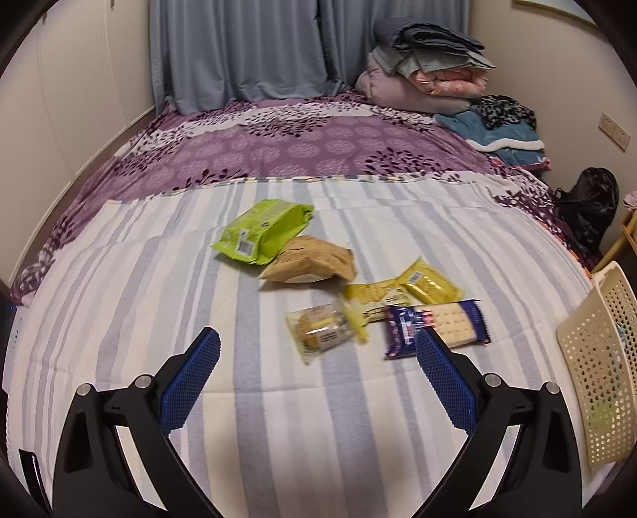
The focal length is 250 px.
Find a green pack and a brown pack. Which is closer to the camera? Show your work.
Green pack: pixel (255, 238), depth ≈ 29.2 cm
Brown pack: pixel (306, 259), depth ≈ 25.1 cm
Depths: 25.1 < 29.2
Closer to the camera: brown pack
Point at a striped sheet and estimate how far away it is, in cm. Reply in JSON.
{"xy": [352, 434], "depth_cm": 17.0}
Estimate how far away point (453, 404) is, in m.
0.07
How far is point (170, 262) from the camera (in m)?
0.32
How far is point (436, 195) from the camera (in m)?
0.54
